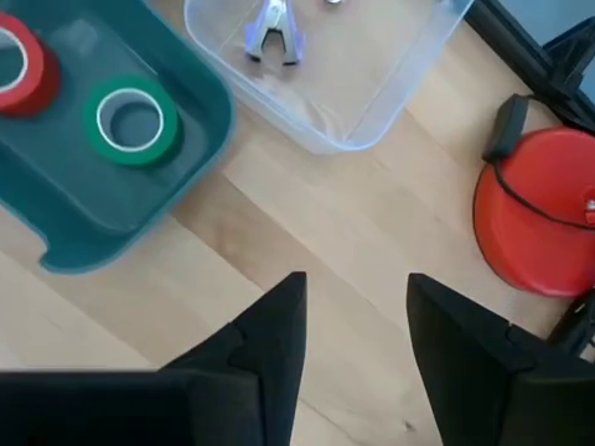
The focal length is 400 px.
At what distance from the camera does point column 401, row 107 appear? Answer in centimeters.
33.0cm

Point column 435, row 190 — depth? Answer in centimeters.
33.8cm

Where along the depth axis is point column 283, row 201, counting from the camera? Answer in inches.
12.6in

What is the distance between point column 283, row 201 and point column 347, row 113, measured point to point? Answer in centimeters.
9.0cm

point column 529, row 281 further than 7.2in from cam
yes

